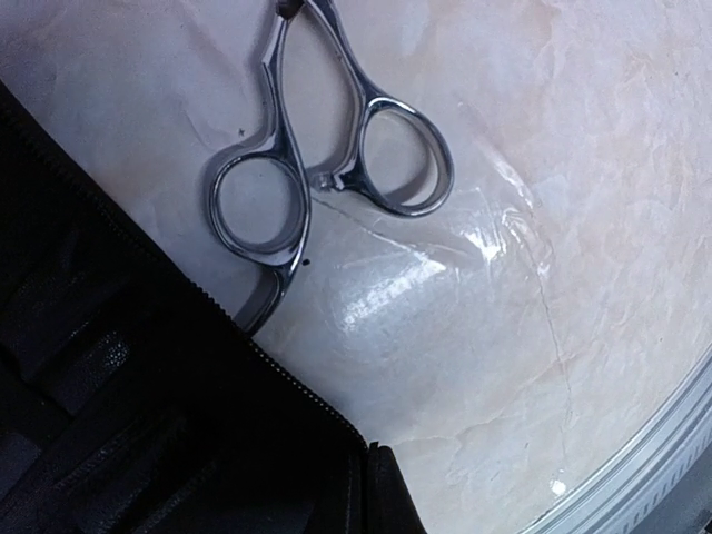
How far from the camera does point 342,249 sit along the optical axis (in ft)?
0.31

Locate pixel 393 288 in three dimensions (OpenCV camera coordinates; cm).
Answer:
(0.9, 0.5, 10.1)

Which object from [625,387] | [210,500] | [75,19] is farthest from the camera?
[625,387]

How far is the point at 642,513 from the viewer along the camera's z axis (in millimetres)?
193

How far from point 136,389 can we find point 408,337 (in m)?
0.07

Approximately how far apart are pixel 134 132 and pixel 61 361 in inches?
2.21

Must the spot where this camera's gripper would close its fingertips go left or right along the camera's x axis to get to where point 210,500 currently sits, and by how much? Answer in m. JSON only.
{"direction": "left", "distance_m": 0.041}

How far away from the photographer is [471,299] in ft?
0.35

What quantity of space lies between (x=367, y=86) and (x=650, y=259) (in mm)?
133

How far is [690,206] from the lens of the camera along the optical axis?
135 mm

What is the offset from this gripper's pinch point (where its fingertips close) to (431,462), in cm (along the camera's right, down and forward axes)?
(2.3, 1.4, 2.5)

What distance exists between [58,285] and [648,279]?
0.652ft

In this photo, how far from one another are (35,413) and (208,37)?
0.10 metres

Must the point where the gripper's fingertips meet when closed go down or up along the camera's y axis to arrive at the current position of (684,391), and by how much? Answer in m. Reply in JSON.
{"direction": "down", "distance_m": 0.024}

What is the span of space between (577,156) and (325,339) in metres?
0.10

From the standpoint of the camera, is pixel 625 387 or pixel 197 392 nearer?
pixel 197 392

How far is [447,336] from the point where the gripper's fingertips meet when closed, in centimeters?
4.2

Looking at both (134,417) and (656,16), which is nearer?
(134,417)

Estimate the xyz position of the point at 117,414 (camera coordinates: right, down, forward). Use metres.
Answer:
(-0.059, 0.036, 0.080)

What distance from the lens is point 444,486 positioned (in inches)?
4.88

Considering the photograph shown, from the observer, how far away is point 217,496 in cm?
9.0

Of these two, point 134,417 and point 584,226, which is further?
point 584,226

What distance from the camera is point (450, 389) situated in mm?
113

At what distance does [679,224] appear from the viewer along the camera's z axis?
13.4 cm

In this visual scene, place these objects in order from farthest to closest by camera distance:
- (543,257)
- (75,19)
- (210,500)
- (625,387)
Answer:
(625,387) → (543,257) → (210,500) → (75,19)

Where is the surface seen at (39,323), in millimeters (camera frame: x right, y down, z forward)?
(-74, 13, 70)

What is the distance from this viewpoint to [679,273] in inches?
5.56
